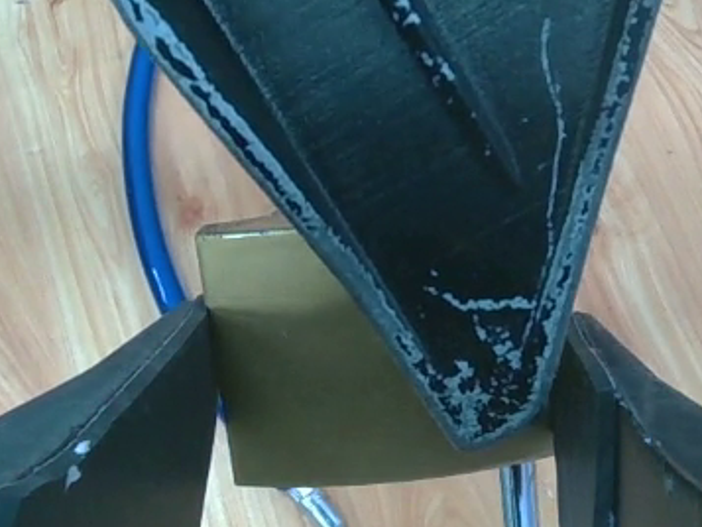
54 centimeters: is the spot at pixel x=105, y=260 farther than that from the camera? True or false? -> false
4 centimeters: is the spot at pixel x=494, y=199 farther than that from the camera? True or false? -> true
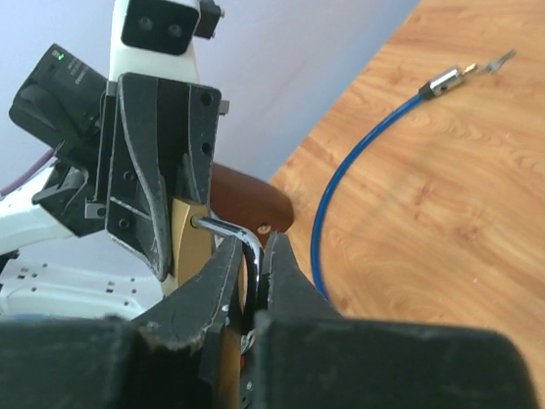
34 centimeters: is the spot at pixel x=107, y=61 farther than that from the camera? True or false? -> true
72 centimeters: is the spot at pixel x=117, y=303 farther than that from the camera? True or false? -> false
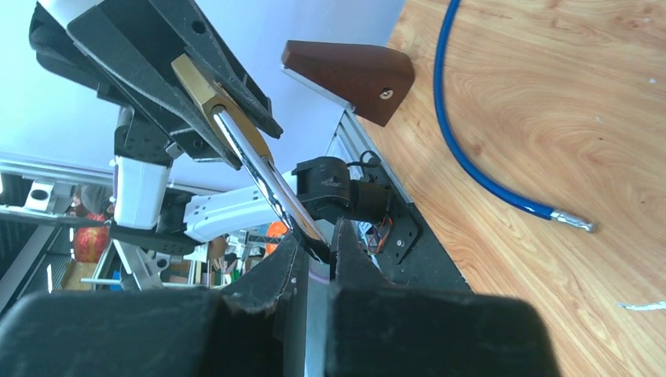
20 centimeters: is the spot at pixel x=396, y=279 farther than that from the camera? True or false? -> true
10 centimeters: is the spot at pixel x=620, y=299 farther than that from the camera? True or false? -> true
